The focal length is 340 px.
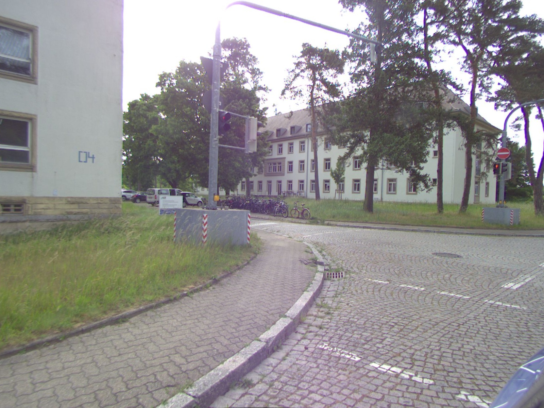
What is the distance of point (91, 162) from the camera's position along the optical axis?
14895 millimetres

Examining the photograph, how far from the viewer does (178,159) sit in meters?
28.8

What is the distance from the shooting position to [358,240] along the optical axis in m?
11.8

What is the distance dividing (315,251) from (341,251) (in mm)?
1084

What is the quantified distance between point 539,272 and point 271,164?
61.7 metres

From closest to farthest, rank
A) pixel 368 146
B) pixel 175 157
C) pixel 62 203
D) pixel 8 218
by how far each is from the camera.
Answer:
pixel 8 218, pixel 62 203, pixel 368 146, pixel 175 157

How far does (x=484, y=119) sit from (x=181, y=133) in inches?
1630

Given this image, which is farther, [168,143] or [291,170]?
[291,170]

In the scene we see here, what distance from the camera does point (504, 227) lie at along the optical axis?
17.8 meters

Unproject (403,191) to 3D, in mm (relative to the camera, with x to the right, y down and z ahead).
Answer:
(18180, -1596, 47463)

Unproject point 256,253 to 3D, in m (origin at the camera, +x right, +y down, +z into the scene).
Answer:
(-0.36, 1.15, 8.11)

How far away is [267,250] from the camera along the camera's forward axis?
29.1 feet

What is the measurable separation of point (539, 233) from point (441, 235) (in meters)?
5.83

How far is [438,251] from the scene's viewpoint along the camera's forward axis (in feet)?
30.8

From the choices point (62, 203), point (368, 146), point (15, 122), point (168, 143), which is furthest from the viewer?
point (168, 143)

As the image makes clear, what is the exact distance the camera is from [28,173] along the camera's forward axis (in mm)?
13330

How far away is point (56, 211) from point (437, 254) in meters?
14.4

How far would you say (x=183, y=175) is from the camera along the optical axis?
1109 inches

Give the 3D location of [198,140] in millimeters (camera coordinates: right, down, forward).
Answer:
(-6614, -5432, 29964)

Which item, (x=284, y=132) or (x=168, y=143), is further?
(x=284, y=132)

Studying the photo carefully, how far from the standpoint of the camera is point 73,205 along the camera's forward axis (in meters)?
14.4

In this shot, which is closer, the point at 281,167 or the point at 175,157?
the point at 175,157

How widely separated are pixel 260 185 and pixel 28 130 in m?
57.6
